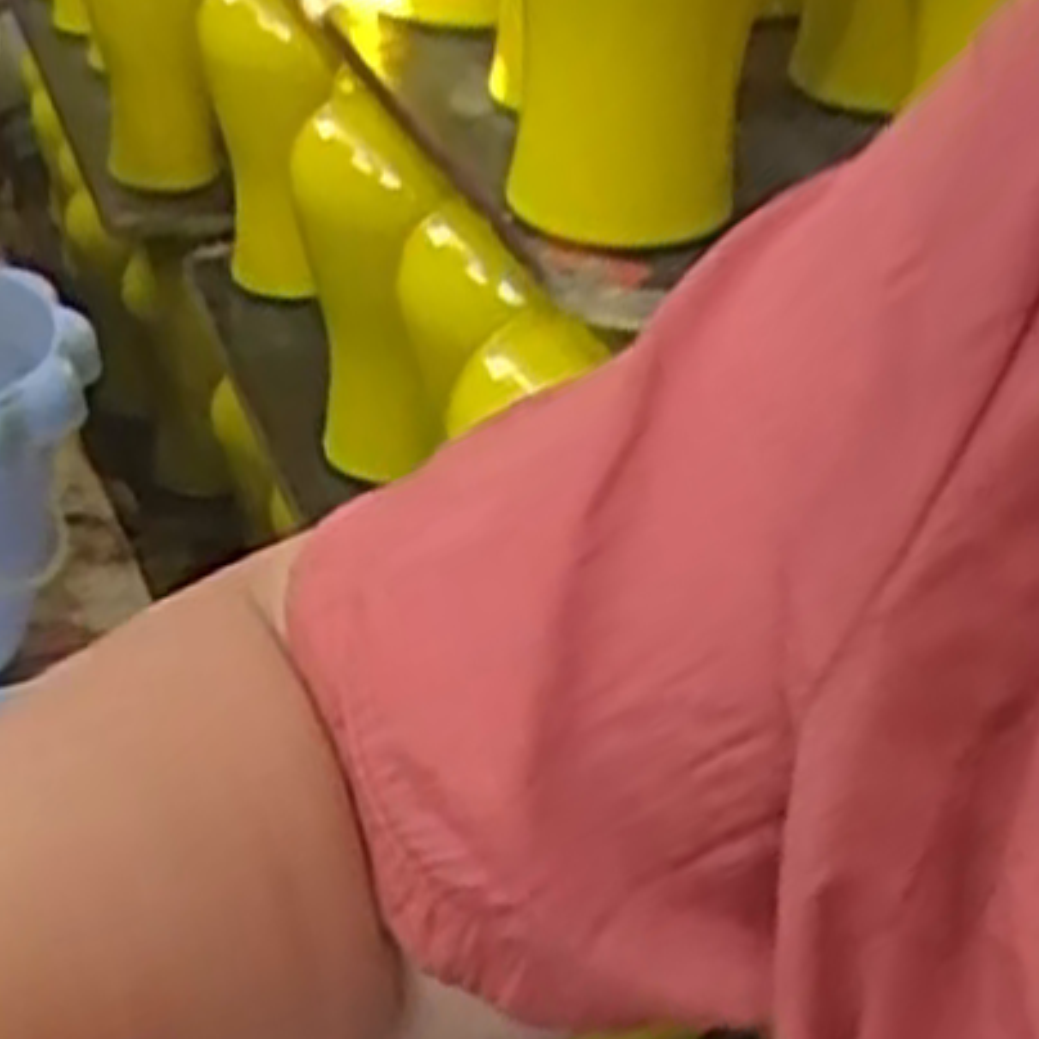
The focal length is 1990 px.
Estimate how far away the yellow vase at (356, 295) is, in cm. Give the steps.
Opposite edges: (348, 78), (399, 477)
Physical size ≈ 18.9 cm
Size in pixels = √((399 − 348)² + (477 − 78)²) = 402 px
Depth = focal length × physical size ÷ size in pixels = 1990 × 18.9 ÷ 402 = 93.6 cm
